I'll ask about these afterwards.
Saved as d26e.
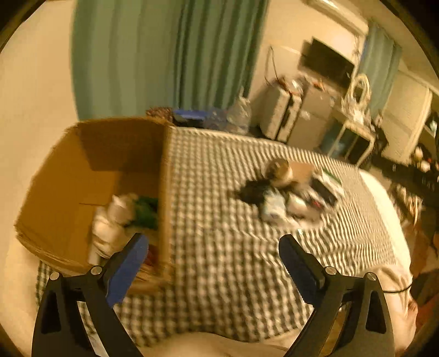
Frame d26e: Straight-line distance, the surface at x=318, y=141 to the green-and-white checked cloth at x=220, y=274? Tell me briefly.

Roughly 2.061 m.

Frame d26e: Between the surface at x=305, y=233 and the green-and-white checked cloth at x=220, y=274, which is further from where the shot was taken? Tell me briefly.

Probably the surface at x=305, y=233.

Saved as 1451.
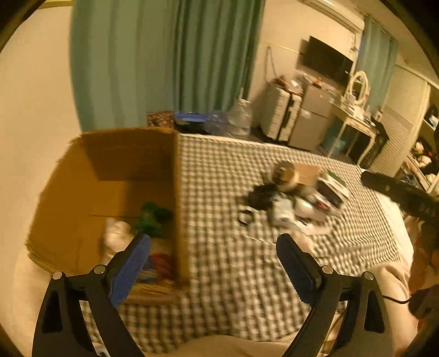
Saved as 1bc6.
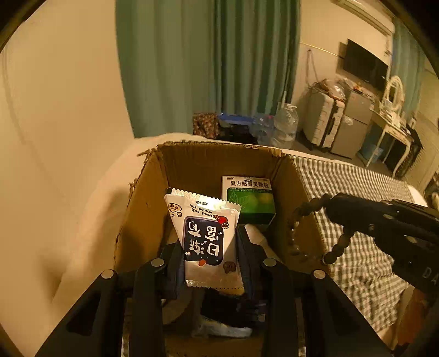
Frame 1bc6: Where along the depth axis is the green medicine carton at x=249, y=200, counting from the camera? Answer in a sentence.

It's roughly 0.261 m from the lens.

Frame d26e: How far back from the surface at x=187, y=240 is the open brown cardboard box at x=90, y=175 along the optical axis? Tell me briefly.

0.047 m behind.

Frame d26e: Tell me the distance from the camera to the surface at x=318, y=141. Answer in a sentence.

It's 1.727 m away.

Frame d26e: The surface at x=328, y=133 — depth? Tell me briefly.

1.730 m.

